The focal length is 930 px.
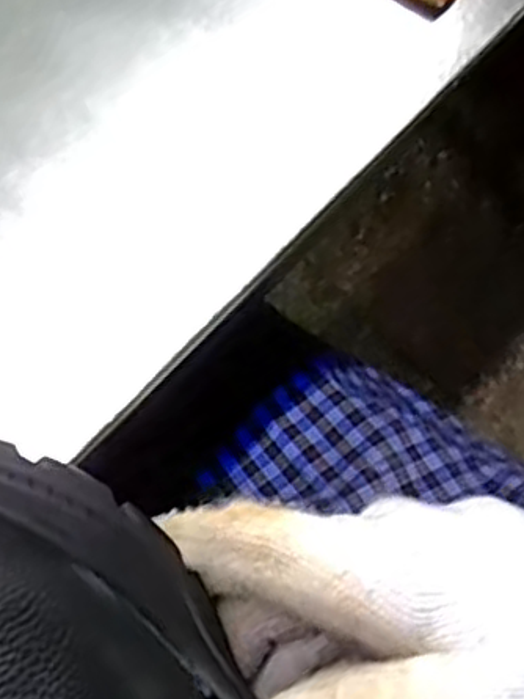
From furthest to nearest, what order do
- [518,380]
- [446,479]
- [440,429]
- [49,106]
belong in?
[518,380], [440,429], [446,479], [49,106]

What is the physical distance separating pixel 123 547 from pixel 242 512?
3.9 cm

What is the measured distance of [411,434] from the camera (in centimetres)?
50.0

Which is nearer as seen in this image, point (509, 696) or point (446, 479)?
point (509, 696)

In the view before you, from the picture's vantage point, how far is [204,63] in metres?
0.370

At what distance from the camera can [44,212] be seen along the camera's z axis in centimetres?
35.5

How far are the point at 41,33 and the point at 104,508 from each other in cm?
19.9

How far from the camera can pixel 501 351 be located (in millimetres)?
1123

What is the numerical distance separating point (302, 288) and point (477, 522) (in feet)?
2.703

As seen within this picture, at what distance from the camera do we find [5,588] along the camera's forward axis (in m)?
0.249

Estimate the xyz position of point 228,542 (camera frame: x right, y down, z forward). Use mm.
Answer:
(-10, 57, 287)

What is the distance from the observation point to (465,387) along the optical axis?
1.114m

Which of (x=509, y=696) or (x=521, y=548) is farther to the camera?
(x=521, y=548)

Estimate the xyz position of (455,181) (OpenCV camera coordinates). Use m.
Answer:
(0.235, -0.205, 1.138)

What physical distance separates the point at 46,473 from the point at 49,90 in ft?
0.542

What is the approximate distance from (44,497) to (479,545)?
0.124 meters

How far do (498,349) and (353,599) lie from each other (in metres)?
0.889

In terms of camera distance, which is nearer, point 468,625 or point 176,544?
point 468,625

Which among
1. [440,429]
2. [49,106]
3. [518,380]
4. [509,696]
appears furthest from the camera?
[518,380]

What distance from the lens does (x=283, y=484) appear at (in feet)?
1.627

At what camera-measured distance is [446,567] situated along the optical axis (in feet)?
0.885

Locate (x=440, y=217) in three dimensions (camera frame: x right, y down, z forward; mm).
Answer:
(215, -161, 1137)

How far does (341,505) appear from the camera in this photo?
474 millimetres
